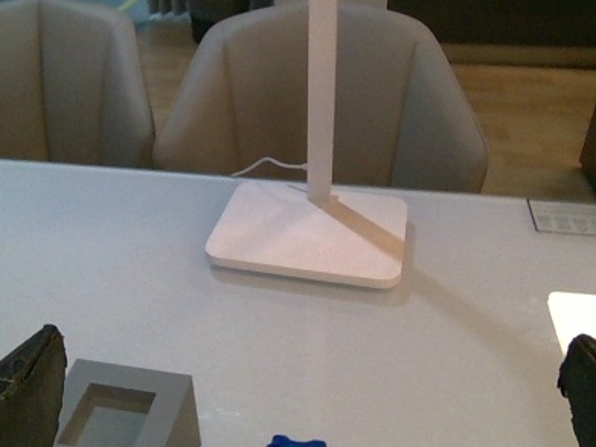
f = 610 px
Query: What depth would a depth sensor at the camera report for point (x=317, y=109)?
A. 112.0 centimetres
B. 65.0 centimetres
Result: B.
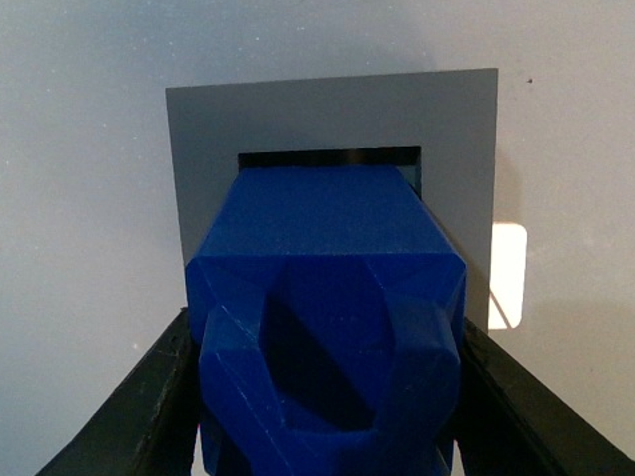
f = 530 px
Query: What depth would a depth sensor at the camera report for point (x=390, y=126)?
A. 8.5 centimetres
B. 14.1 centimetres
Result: B.
